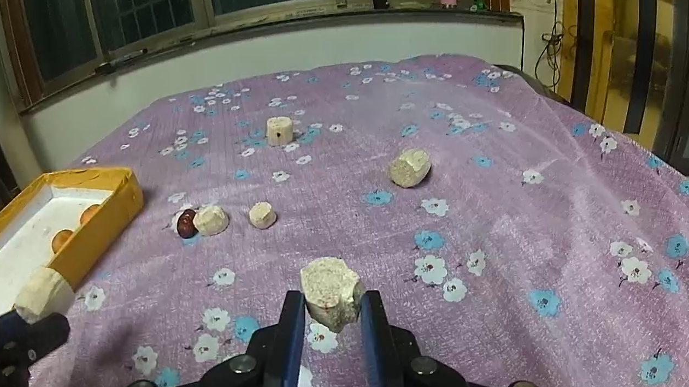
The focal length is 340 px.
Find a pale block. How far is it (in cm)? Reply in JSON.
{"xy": [332, 290], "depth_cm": 11.7}
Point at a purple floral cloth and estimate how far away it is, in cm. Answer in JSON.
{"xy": [551, 255], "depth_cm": 18.8}
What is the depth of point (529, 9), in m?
1.02
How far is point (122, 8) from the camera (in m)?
1.25
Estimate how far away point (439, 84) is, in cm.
50.9
